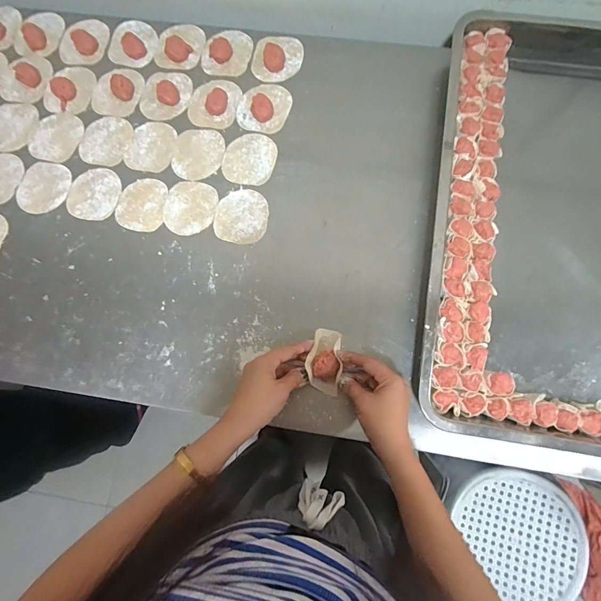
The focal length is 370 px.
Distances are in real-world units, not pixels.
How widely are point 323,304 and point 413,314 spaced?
0.413ft

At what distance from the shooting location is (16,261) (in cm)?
54.8

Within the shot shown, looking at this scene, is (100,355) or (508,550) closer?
(100,355)

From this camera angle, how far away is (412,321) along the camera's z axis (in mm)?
506

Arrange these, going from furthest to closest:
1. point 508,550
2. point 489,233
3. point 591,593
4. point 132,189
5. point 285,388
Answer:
point 591,593
point 508,550
point 132,189
point 489,233
point 285,388

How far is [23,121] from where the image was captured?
23.04 inches

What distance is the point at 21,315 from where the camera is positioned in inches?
20.79

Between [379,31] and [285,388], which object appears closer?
[285,388]

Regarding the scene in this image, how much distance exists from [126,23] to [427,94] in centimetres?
50.6

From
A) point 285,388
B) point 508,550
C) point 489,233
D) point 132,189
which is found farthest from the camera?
point 508,550

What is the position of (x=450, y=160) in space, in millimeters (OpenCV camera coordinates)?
(202, -189, 494)

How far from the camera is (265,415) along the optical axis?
0.408 metres

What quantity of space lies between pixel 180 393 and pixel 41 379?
196 mm

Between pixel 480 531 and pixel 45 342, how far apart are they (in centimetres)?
86.6

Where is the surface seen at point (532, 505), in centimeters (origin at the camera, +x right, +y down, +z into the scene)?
(47.5, 42.0, 75.2)

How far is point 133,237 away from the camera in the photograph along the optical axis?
54.3 cm

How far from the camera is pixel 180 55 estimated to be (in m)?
0.591

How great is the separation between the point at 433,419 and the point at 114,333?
1.435ft

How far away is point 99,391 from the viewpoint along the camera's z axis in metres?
0.501

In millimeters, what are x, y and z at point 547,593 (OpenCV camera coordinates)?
(481, 571, 715)

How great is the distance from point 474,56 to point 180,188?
1.555 ft

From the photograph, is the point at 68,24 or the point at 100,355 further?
the point at 68,24

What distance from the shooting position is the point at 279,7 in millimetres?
593
